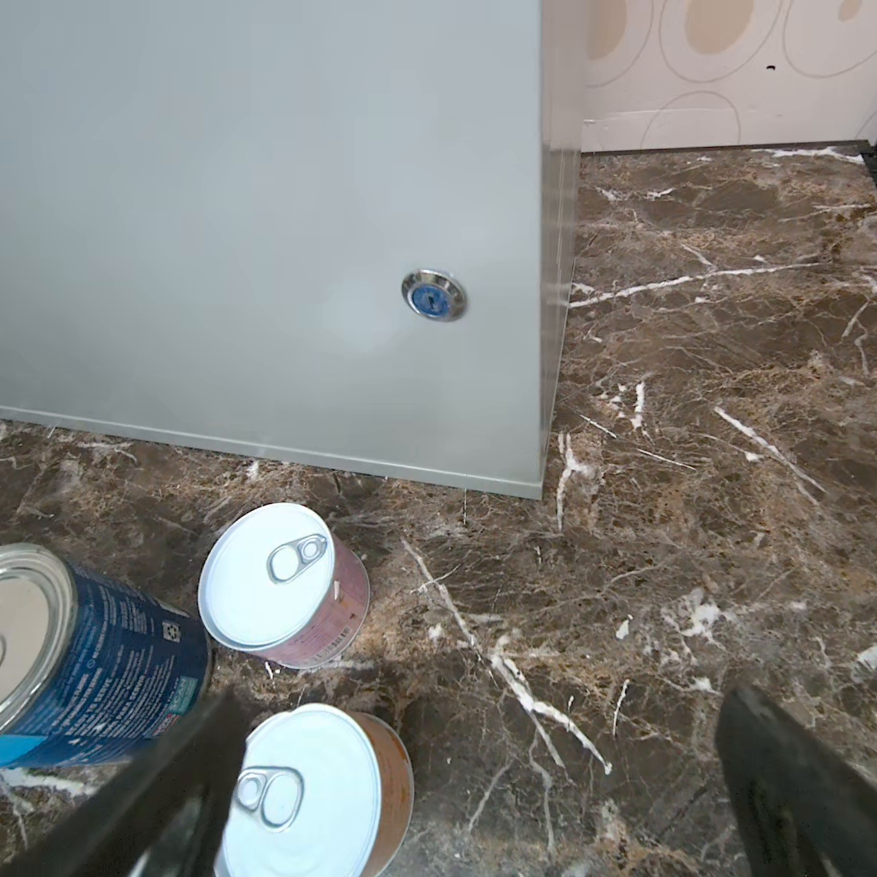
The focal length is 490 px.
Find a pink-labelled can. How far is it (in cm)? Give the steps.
Pixel: (282, 589)
Edge pixels: (208, 556), (366, 611)
Apparent size = √((366 - 208)² + (611 - 556)²) = 167 px
True size ≈ 9.4 cm
Distance from the camera = focal length · true size / apparent size = 490 · 9.4 / 167 = 27.6 cm
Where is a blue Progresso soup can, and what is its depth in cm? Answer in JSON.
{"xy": [39, 668], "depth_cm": 20.4}
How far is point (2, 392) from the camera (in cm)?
37.6
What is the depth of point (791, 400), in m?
0.356
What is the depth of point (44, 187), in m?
0.193
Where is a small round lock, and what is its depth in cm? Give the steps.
Pixel: (433, 294)
Edge pixels: (402, 283), (465, 306)
Apparent size = √((465 - 402)² + (306 - 283)²) = 67 px
True size ≈ 2.6 cm
Distance from the camera = focal length · true size / apparent size = 490 · 2.6 / 67 = 19.0 cm
